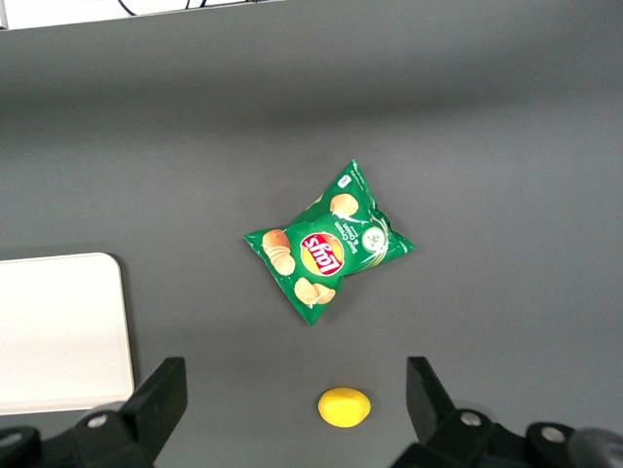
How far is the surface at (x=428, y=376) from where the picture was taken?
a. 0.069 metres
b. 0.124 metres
b
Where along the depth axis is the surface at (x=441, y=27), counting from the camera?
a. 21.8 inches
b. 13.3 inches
a
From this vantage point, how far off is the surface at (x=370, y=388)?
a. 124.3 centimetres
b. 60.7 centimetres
b
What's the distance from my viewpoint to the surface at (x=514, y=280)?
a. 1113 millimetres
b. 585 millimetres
b
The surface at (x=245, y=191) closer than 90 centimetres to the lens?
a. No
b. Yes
b
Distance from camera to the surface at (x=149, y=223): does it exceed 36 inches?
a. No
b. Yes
a
